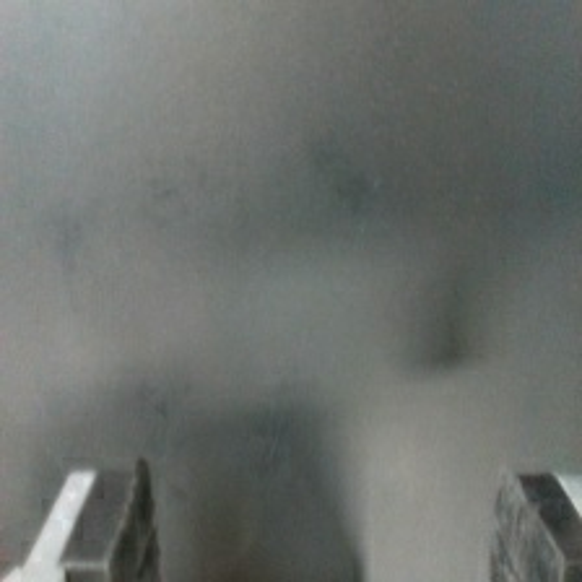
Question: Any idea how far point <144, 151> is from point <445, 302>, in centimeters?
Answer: 7.5 centimeters

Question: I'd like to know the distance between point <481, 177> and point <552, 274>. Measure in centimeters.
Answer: 2.4 centimeters

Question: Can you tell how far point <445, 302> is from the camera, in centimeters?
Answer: 10.3 centimeters

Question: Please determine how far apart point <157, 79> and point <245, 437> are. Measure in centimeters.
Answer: 5.3 centimeters

